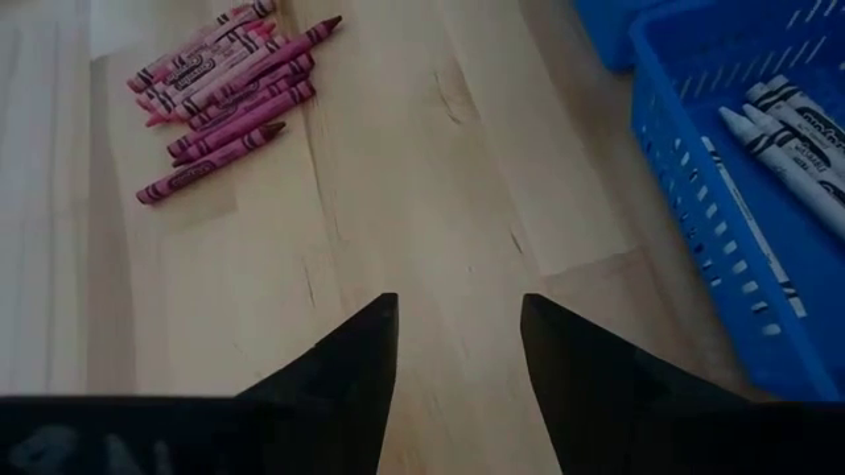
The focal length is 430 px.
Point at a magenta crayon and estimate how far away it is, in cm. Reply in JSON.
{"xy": [295, 96], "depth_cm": 24.1}
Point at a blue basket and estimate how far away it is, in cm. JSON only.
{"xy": [714, 45], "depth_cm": 17.3}
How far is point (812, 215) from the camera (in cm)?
17.5
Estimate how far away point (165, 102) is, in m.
0.257
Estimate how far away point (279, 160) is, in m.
0.235
